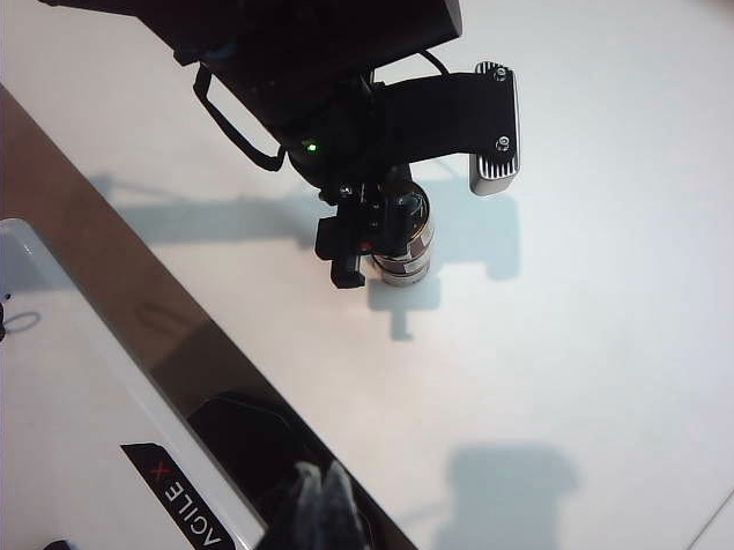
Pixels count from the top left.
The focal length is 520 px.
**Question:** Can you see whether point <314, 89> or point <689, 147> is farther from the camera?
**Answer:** point <689, 147>

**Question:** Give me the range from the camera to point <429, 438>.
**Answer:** 436 millimetres

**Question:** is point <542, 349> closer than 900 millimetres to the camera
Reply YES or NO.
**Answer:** YES

